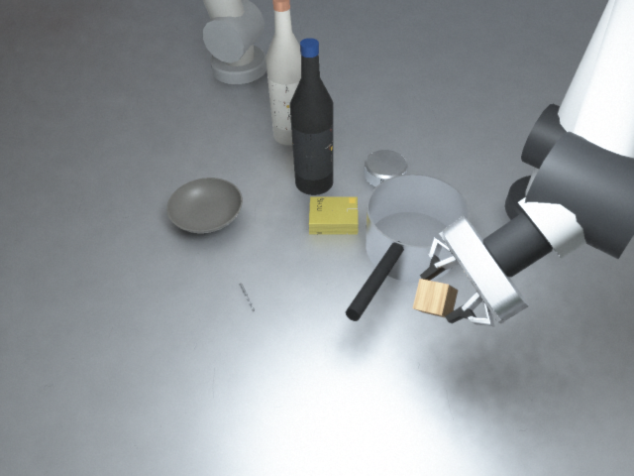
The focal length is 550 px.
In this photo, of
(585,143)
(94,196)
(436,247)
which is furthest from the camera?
(94,196)

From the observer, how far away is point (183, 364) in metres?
0.837

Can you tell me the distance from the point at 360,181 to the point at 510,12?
81.7cm

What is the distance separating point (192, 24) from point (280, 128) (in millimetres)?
595

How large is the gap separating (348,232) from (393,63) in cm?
58.3

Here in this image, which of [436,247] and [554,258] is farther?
[554,258]

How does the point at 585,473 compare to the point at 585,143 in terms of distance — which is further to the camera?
the point at 585,473

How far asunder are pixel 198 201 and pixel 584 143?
697 mm

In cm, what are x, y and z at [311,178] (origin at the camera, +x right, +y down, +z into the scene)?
(-1.0, -11.2, 103.9)

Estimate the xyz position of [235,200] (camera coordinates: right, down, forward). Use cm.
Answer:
(-15.6, -7.1, 104.4)

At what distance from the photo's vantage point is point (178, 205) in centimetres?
104.0

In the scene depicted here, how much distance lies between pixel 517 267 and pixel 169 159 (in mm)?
775

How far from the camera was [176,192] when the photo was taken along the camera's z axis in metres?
1.042

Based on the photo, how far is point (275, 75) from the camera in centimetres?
105.0

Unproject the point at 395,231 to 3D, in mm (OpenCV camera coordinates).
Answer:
(144, -12, 1000)

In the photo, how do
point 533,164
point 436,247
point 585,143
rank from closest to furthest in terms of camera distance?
point 585,143, point 436,247, point 533,164

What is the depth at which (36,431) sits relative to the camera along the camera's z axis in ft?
2.536

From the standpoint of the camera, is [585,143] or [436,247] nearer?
[585,143]

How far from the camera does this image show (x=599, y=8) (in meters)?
1.535

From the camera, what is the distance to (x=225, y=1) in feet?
3.967

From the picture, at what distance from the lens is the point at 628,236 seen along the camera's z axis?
1.863ft

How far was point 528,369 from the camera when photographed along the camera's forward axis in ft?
2.688

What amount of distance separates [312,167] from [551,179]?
0.499 m
